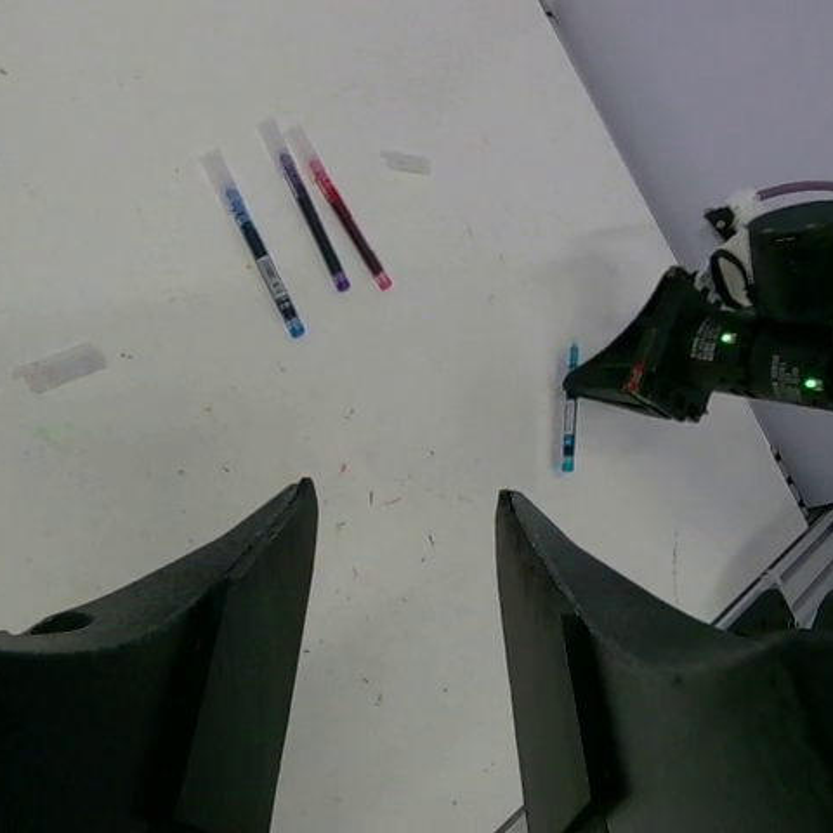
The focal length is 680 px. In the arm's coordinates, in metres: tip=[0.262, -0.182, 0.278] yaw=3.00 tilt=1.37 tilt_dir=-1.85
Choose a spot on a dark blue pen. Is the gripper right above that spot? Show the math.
Dark blue pen: pixel (271, 134)
Spot straight below the gripper: (144, 640)
Error right in the picture ~ 0.019 m
Error up in the picture ~ 0.366 m
Picture right, in the arm's axes = (cos(yaw), sin(yaw)) = (cos(3.00), sin(3.00)) = (-0.990, 0.141)
Picture up, in the arm's axes = (-sin(yaw), cos(yaw)) = (-0.141, -0.990)
Move = error right * picture right + error up * picture up = 0.019 * (-0.990, 0.141) + 0.366 * (-0.141, -0.990) = (-0.070, -0.360) m
New position = tip + move = (0.262, -0.182) + (-0.070, -0.360) = (0.192, -0.542) m
Length of the move = sqrt((-0.070)**2 + (-0.360)**2) = 0.367 m
Lined up (within 0.02 m)? 0.367 >= 0.02, so no
